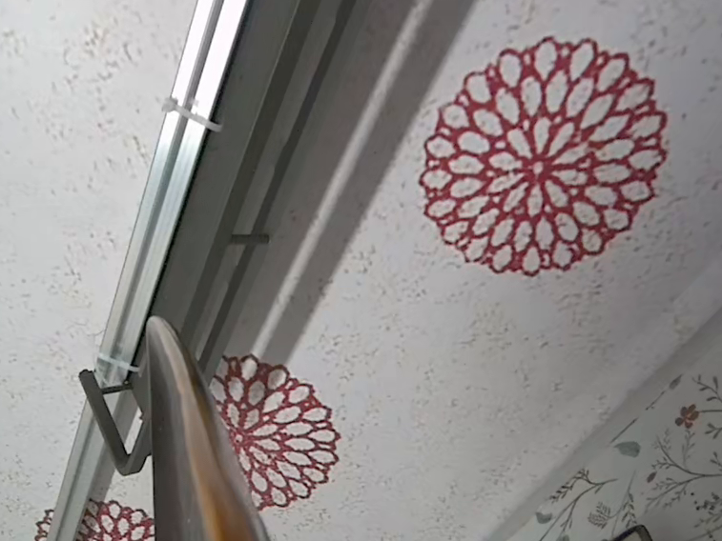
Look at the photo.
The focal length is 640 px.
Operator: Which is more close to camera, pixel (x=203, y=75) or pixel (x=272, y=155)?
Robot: Pixel (x=272, y=155)
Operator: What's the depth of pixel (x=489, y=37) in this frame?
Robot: About 45.4 cm
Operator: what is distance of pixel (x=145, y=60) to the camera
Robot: About 46.2 cm
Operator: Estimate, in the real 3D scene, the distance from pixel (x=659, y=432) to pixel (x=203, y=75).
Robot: About 41.4 cm
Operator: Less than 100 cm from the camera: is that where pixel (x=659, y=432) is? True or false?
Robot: True
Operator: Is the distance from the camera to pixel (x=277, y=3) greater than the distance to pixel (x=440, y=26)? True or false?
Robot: False
